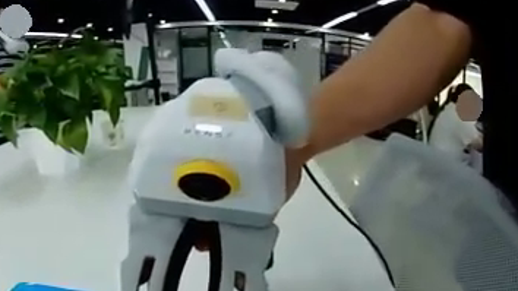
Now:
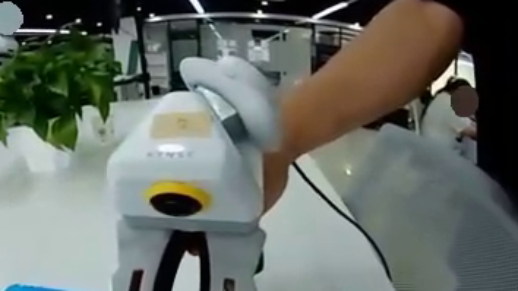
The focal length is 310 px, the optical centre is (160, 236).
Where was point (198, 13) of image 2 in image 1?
[209, 21]
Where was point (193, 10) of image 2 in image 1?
[204, 18]
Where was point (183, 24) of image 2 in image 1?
[194, 31]
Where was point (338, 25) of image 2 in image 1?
[348, 35]
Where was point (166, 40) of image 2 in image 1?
[176, 47]
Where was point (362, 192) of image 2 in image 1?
[368, 201]
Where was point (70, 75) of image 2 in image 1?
[82, 78]
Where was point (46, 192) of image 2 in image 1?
[54, 193]
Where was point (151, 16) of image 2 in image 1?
[162, 23]
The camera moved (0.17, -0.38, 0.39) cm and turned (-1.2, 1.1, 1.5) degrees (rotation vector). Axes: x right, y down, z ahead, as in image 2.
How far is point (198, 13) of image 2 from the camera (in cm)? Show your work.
In image 1: (209, 21)
Lens distortion: too large to triangulate
Estimated depth ≈ 471.1 cm
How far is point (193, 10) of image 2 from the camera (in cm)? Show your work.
In image 1: (204, 18)
Lens distortion: too large to triangulate
Estimated depth ≈ 462.4 cm
